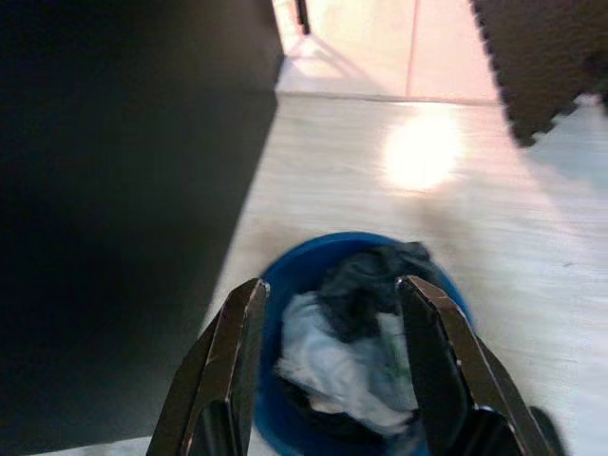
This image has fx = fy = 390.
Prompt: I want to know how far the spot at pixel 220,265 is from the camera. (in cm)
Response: approximately 80 cm

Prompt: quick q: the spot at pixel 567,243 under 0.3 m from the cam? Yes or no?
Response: no

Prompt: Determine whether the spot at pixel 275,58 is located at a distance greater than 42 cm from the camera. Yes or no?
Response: yes

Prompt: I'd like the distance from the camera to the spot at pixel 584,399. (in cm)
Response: approximately 65 cm

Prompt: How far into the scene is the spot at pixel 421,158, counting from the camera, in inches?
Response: approximately 35 in

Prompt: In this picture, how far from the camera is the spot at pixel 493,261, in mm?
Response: approximately 764 mm

